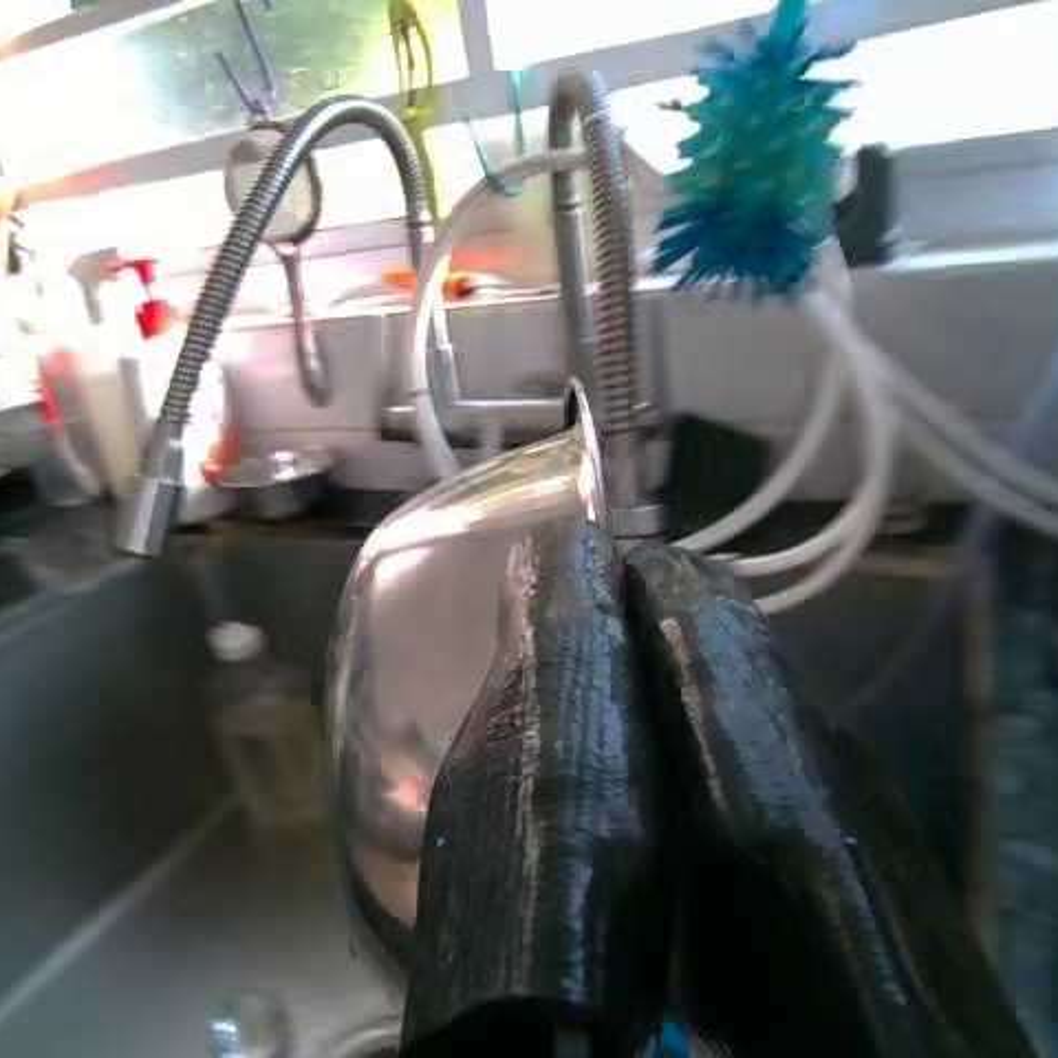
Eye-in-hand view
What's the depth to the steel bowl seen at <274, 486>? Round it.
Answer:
0.62 m
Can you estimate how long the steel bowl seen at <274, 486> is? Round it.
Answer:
0.08 m
